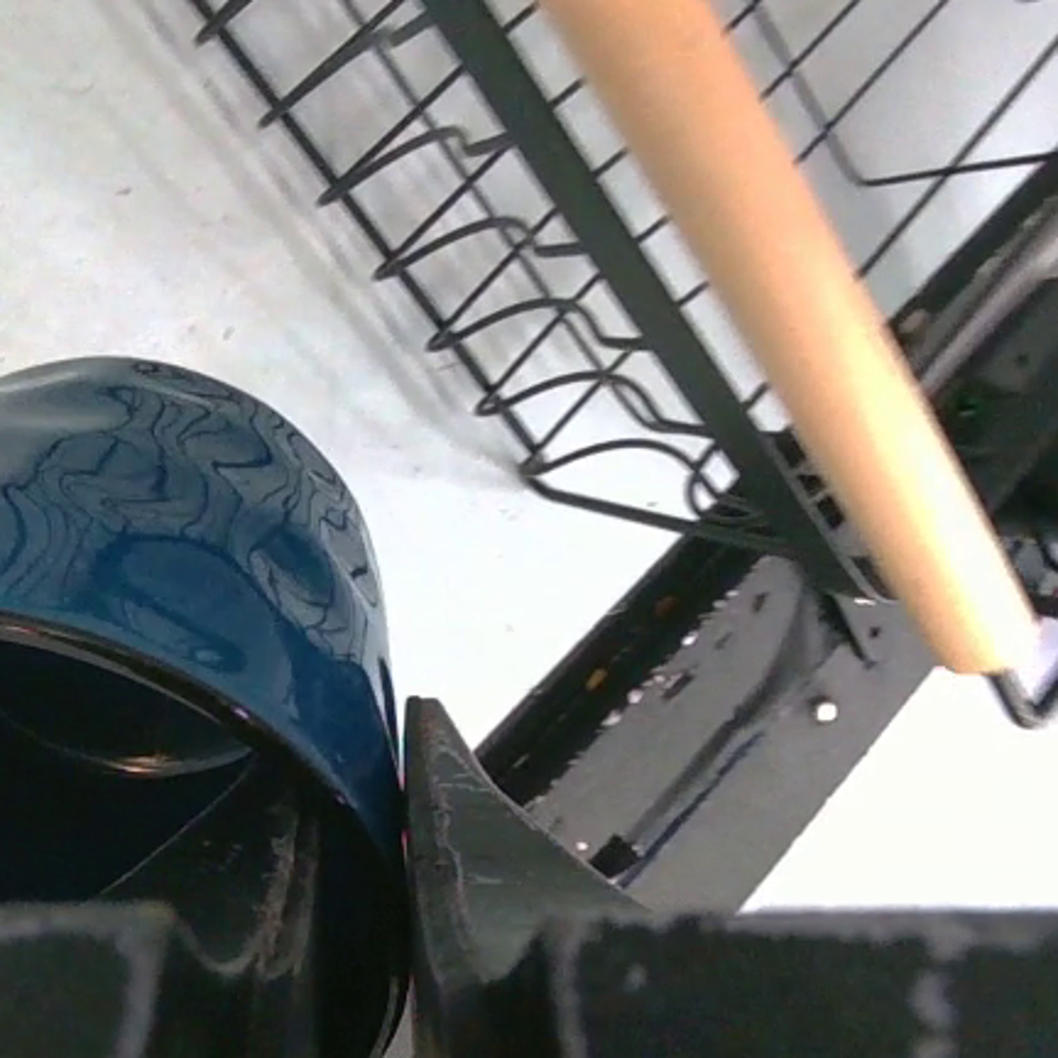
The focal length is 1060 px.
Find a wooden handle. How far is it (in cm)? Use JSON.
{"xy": [664, 72], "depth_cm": 13.5}
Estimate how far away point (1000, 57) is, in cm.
44.5
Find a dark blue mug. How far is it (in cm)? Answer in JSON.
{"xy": [60, 623], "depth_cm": 9.2}
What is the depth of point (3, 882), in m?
0.152
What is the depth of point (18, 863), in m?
0.155
